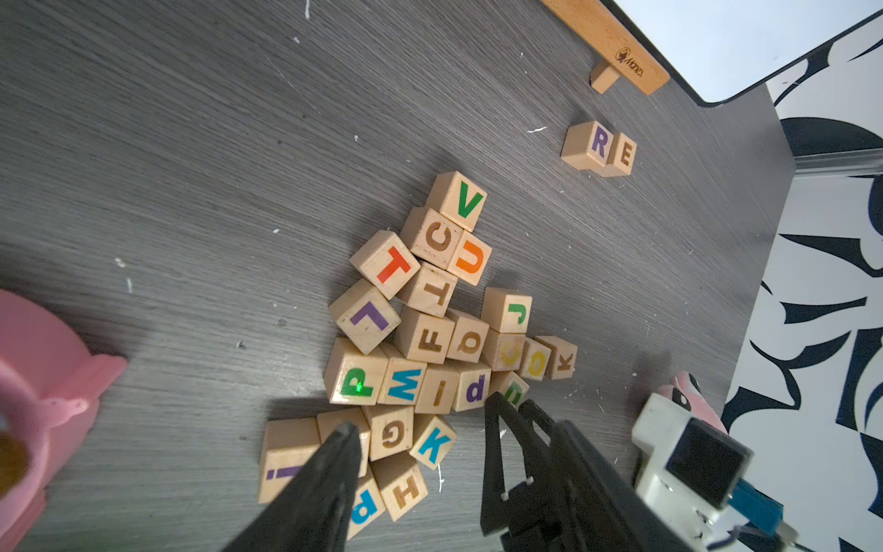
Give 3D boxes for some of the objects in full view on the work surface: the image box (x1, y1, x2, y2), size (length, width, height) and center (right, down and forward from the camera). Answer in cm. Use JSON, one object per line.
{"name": "wooden letter block", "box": [329, 279, 401, 354], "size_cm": [3.1, 2.9, 3.0], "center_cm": [-5.1, 2.1, 19.8]}
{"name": "wooden letter block", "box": [323, 337, 389, 405], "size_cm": [3.2, 3.0, 3.0], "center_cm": [-5.7, 5.4, 20.2]}
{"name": "wooden letter block", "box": [350, 230, 419, 299], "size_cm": [3.0, 2.8, 3.0], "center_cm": [-3.9, -0.9, 20.0]}
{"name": "wooden letter block", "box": [425, 172, 487, 232], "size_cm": [3.1, 2.8, 3.1], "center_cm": [0.7, -4.9, 21.8]}

